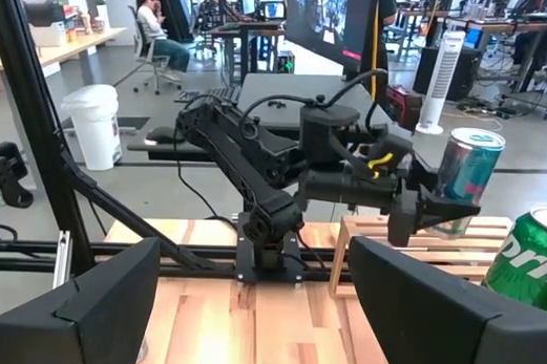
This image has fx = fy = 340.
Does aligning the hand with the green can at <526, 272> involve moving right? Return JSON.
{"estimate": true}
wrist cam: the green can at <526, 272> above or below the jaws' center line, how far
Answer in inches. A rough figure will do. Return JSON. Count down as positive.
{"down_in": 5}
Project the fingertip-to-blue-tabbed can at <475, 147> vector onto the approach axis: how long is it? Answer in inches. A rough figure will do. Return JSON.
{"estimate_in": 11}
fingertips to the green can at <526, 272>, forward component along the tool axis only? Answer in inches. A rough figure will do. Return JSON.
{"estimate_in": 7}
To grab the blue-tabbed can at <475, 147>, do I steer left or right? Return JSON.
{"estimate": "right"}
